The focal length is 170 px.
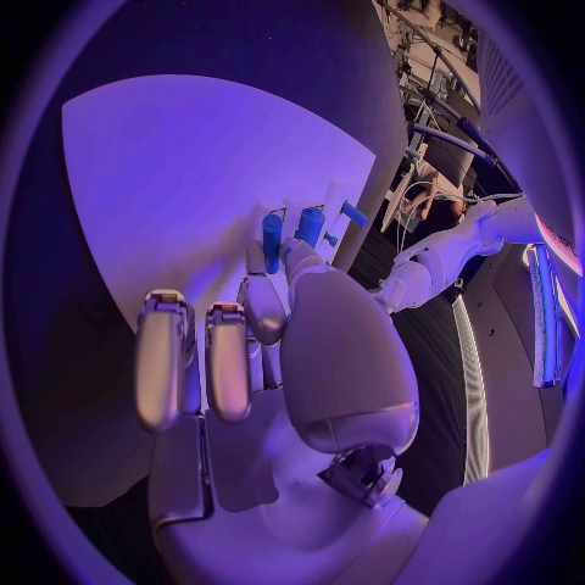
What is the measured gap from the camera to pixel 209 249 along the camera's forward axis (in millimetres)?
107

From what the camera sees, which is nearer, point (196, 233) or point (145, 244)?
point (145, 244)

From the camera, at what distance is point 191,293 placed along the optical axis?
0.115 meters

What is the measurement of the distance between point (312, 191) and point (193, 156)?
130 millimetres

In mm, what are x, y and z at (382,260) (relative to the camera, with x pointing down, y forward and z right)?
(-310, 1771, 1134)

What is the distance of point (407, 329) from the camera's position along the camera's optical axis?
1.281 metres

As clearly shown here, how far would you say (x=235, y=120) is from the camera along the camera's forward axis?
70 millimetres

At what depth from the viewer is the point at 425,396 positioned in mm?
943

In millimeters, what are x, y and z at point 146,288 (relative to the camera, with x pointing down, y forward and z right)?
(-2, 79, -87)

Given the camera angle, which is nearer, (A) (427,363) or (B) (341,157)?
(B) (341,157)

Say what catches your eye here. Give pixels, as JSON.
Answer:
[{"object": "small blue peg", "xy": [272, 238]}]

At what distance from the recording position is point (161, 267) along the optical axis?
8.3cm

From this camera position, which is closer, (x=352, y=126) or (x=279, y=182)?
(x=279, y=182)

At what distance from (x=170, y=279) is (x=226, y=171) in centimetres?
6.6

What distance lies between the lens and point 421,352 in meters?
1.178

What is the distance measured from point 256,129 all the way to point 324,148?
0.088m

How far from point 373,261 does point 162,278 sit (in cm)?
195.1

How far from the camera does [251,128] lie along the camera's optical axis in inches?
3.15
